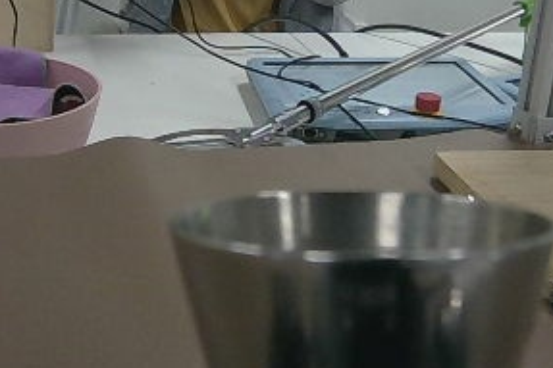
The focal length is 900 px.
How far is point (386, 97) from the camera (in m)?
1.024
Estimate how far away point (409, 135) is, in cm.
96.6
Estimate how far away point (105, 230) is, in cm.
53.2
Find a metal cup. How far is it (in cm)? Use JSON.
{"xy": [363, 318], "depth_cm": 14.1}
